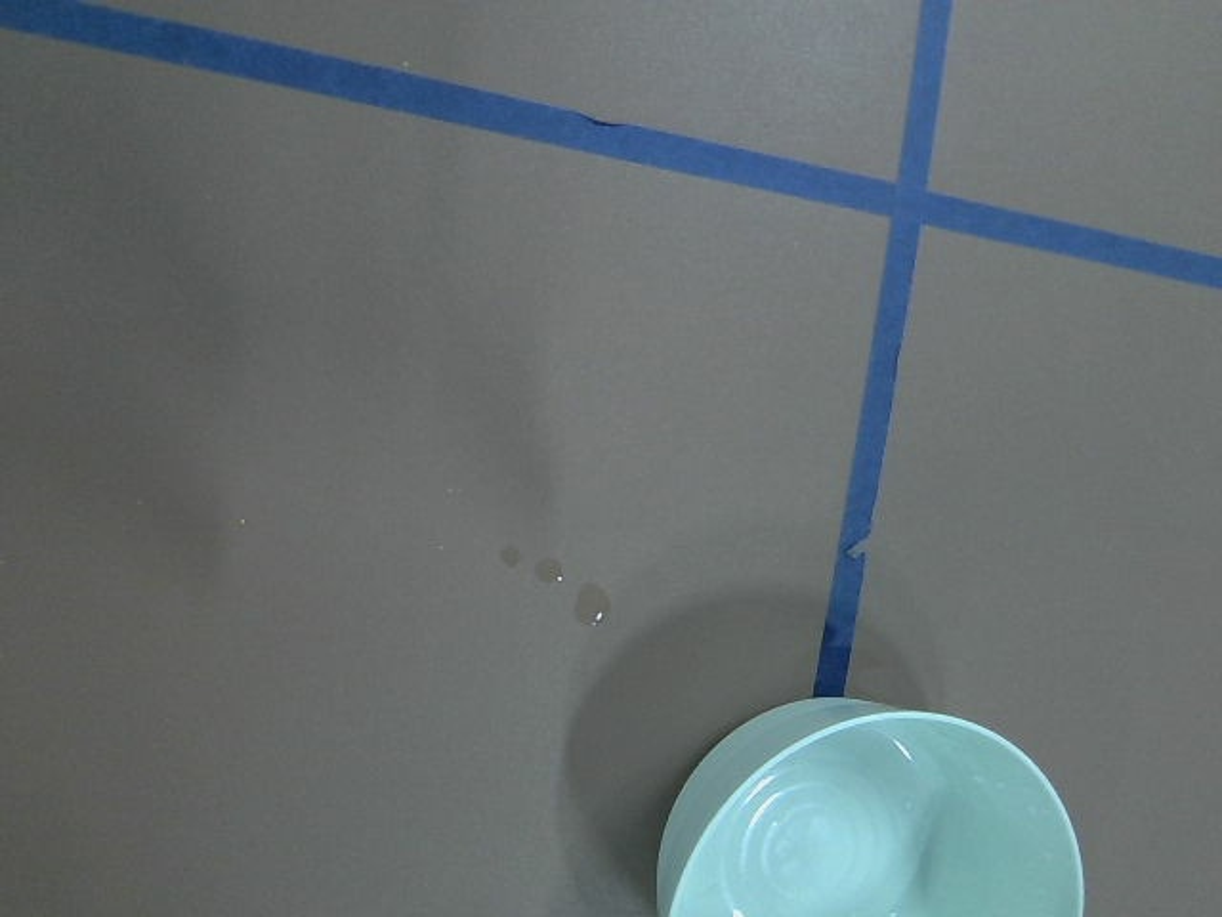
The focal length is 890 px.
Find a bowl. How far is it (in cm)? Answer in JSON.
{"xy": [837, 807], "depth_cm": 27.1}
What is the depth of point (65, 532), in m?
0.226
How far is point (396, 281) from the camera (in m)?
0.237
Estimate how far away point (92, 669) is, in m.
0.230
